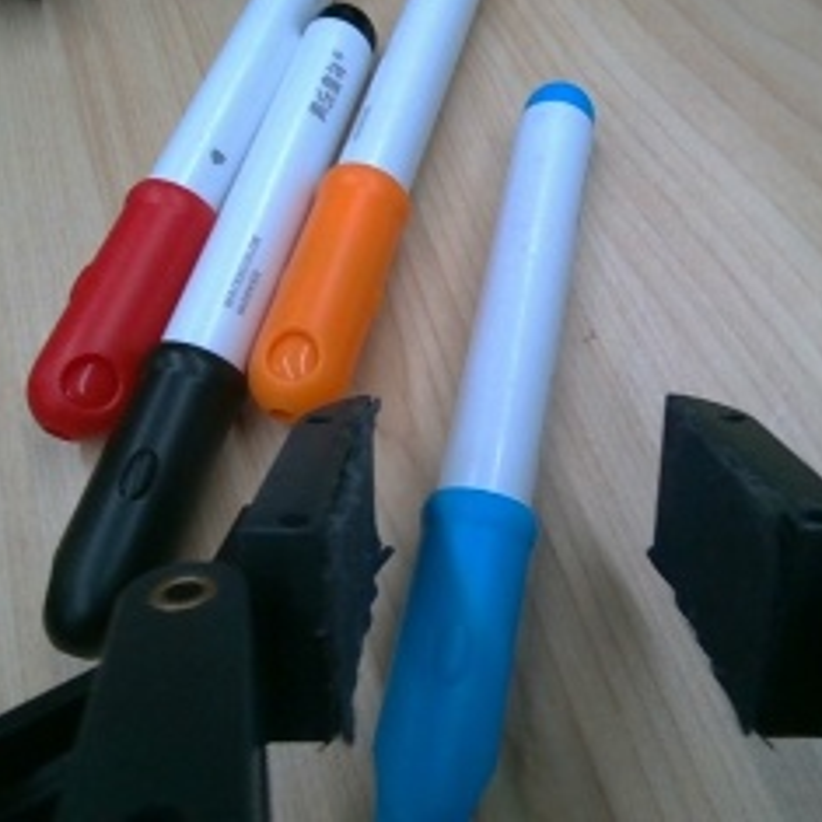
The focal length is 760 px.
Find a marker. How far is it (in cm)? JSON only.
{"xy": [316, 323], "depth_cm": 12.2}
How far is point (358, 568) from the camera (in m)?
0.08
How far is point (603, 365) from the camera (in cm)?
13.5
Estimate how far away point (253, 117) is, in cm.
14.8
